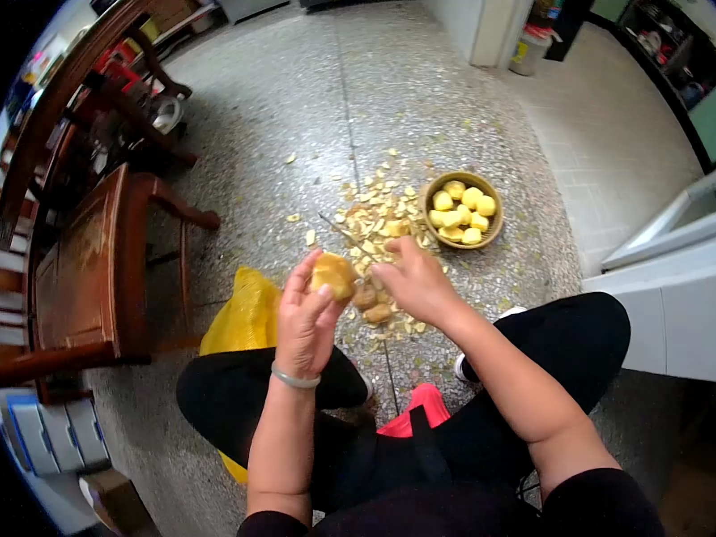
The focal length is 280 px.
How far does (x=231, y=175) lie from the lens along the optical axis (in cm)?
85.2

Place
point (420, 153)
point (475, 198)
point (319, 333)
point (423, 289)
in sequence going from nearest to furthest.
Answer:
point (423, 289)
point (319, 333)
point (475, 198)
point (420, 153)

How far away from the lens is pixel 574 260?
63.2 centimetres

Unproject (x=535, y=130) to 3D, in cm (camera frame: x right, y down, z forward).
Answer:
(60.4, -49.2, 72.2)

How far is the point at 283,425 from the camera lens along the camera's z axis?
0.28 metres

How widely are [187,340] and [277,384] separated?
497 mm

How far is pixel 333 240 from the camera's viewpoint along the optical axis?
2.450 feet

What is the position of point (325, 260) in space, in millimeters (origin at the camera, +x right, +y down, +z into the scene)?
(-35, -8, 290)

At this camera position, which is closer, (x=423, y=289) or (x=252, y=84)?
(x=423, y=289)

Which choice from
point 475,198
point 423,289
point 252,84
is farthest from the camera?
point 252,84

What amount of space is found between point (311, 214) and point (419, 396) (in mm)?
567

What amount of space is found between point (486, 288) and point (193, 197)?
40.66 inches

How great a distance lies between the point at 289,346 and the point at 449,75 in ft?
3.43

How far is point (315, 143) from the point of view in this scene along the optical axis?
0.82m

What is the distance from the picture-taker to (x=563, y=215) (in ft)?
2.18

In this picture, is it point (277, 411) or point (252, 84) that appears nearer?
point (277, 411)

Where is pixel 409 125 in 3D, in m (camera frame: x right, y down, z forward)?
(0.154, -0.456, 0.780)

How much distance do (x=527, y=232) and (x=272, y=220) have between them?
74.7cm

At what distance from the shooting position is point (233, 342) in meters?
0.60

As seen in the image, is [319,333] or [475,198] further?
[475,198]

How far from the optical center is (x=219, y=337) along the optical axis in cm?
62.3

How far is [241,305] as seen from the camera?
639mm

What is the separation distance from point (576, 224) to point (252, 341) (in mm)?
977
